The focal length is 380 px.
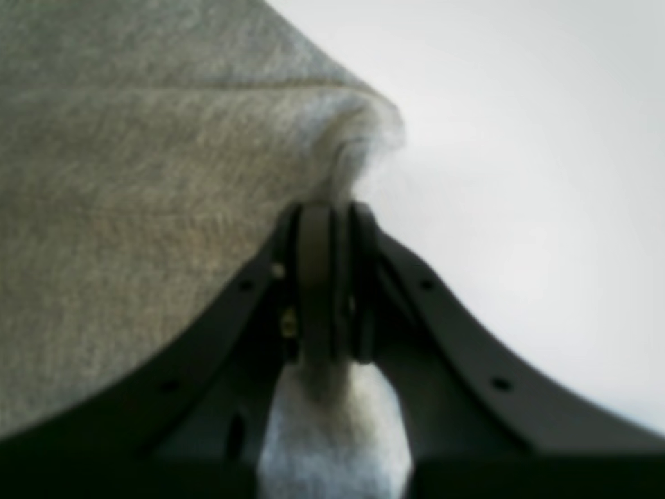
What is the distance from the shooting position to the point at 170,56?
119mm

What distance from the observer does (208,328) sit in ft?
0.233

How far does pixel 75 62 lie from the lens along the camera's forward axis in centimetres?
12.0

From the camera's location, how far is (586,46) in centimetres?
12.2

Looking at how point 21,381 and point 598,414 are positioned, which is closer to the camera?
point 598,414

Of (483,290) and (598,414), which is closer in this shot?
(598,414)

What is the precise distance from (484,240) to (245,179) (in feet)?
0.250

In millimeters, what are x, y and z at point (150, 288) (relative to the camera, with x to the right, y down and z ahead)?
(-55, 12, 116)

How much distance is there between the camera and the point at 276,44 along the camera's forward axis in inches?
4.68

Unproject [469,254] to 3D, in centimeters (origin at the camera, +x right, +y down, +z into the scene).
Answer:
(4.3, 0.2, 11.9)

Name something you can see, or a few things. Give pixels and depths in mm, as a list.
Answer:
- T-shirt (66, 207): 116 mm

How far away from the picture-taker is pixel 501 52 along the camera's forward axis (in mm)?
123

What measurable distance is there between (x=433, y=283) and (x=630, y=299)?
79 millimetres

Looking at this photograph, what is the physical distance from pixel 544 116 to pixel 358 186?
6.6 centimetres

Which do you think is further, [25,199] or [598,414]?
[25,199]

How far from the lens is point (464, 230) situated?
4.69 inches

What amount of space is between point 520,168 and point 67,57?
148 millimetres

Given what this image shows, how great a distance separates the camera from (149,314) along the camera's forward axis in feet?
0.377
